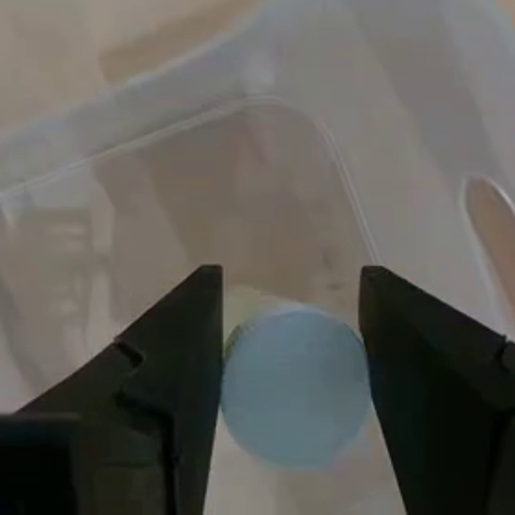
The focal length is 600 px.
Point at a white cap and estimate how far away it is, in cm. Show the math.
Pixel: (290, 386)
Opposite edges: (292, 469), (300, 303)
Size in the image = √((300 − 292)² + (469 − 303)²) = 166 px
True size ≈ 2.7 cm
Depth = focal length × true size / size in the image = 600 × 2.7 / 166 = 9.8 cm
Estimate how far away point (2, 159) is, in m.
0.155
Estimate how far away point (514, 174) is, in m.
0.167
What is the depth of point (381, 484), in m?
0.167
